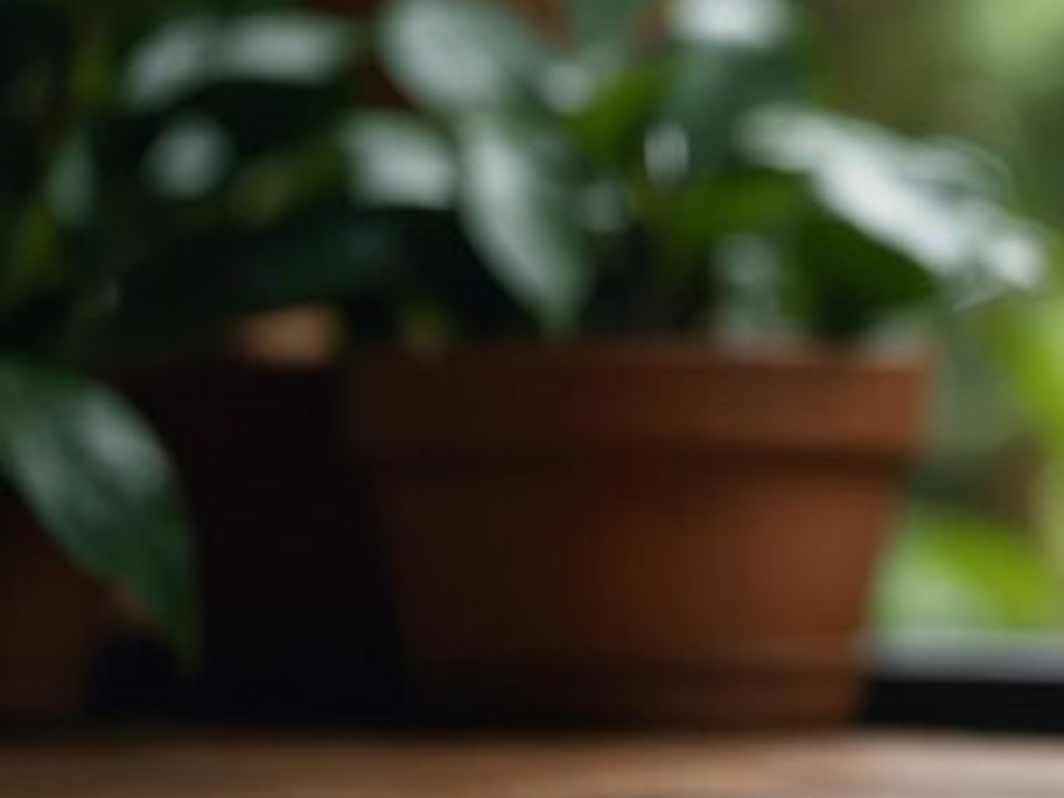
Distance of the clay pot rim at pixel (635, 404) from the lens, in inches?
42.7 in
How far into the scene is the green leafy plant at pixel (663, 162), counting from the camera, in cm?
111.8 cm
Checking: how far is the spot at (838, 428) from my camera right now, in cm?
110.6 cm
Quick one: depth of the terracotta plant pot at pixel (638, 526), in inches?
43.2 in
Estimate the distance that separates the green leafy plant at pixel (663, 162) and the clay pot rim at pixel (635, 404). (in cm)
7.4 cm
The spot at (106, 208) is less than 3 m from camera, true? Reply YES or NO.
YES
